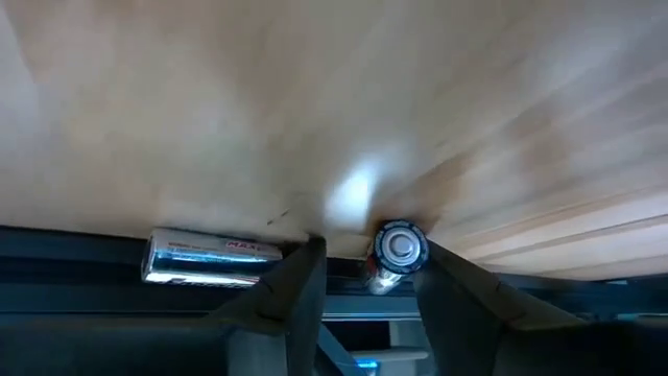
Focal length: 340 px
The gap between the jaw tips and the battery at (398, 251) is about one inch.
